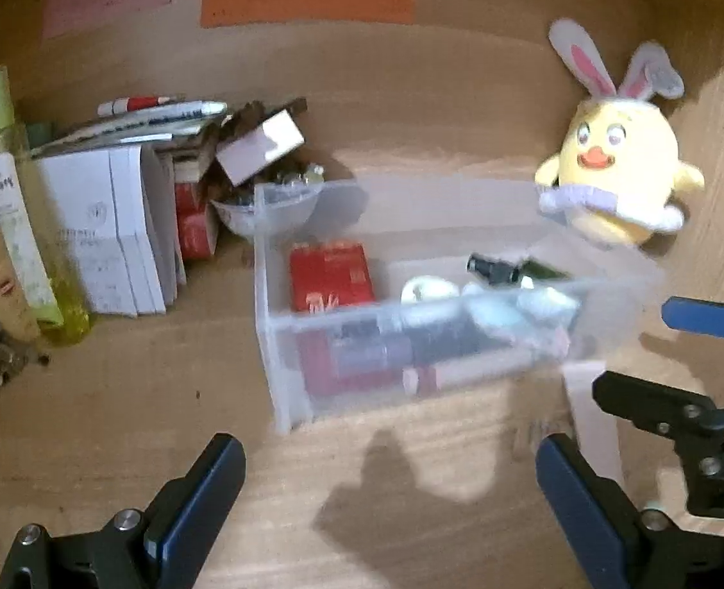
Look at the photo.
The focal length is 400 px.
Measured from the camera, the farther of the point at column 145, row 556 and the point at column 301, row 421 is the point at column 301, row 421.
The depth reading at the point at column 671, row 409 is 102 millimetres.
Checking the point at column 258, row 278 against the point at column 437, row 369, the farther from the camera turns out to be the point at column 437, row 369.
